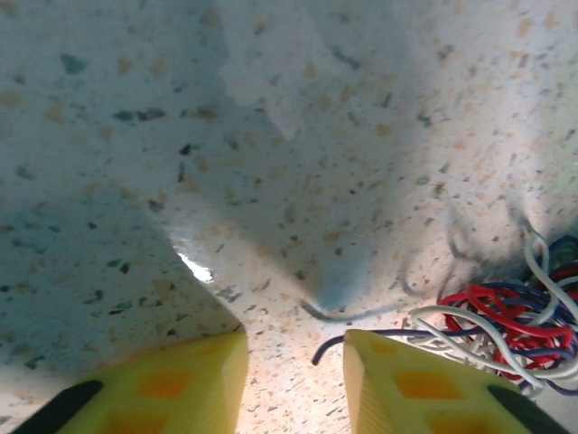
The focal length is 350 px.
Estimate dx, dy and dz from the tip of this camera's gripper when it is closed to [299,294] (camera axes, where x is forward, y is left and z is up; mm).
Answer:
(-5, -1, 15)

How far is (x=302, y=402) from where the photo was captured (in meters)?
0.120

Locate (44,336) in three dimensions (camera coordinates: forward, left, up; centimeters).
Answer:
(6.5, 4.6, -2.3)

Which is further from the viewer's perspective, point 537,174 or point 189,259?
point 537,174

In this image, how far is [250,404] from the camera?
0.108 metres

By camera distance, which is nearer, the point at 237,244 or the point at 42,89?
the point at 42,89

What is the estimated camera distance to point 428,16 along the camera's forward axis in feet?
0.198

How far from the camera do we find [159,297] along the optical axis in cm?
7.1

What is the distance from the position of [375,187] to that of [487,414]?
46 millimetres

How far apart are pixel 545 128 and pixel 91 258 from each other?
0.109 meters

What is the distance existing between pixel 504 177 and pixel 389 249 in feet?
0.123

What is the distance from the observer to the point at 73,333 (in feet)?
0.221

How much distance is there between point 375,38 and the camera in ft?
0.193

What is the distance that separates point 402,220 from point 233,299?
45 mm

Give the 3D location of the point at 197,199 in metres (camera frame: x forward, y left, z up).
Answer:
(0.062, 0.016, 0.003)

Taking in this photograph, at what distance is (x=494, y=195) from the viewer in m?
0.097

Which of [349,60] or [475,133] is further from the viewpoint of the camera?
[475,133]

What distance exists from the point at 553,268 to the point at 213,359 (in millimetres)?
133

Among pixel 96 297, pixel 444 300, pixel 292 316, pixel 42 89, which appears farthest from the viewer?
pixel 444 300

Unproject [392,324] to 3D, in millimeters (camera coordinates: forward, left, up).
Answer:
(115, -34, -35)

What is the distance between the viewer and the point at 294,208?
0.236 ft

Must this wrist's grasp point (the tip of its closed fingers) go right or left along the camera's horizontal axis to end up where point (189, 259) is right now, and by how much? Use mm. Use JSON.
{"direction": "left", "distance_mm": 21}

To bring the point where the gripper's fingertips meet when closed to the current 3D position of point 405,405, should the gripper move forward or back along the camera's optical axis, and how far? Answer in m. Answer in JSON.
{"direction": "back", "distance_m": 0.035}

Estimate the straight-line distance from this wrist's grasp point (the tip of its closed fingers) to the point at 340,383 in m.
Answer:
0.043

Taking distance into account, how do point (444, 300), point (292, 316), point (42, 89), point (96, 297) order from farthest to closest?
point (444, 300) → point (292, 316) → point (96, 297) → point (42, 89)

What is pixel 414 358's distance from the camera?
0.238 feet

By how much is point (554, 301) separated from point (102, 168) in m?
0.124
